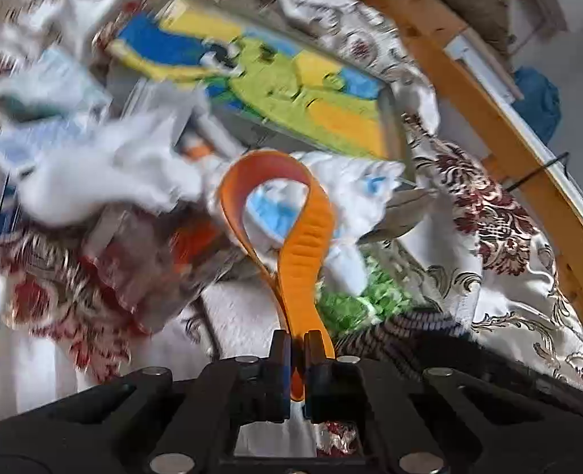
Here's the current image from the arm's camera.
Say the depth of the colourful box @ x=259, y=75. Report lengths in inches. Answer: The distance from the camera to the colourful box @ x=259, y=75 comes out to 20.8 in.
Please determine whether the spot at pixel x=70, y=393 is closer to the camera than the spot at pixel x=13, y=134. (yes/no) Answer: Yes.
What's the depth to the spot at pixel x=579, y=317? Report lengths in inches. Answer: The scene depth at the spot at pixel x=579, y=317 is 19.9 in.
